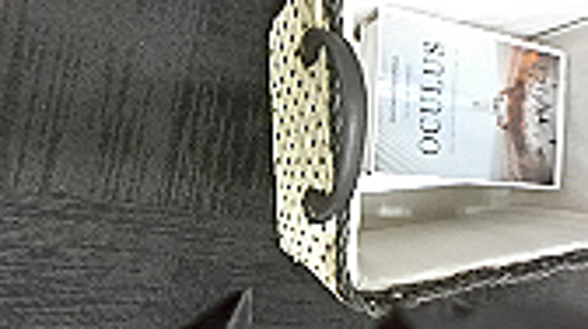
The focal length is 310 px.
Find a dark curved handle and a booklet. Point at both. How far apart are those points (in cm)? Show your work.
Dark curved handle: at (320, 204), depth ≈ 23.8 cm
Booklet: at (463, 82), depth ≈ 34.6 cm
Gap in the image plane ≈ 21.1 cm
Depth gap = 34.6 − 23.8 = 10.8 cm
Distance = √(gap in the image plane² + depth gap²) = √(21.1² + 10.8²) = 23.7 cm
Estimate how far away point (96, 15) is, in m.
0.322
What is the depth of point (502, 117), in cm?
36.4
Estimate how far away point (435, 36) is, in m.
0.334
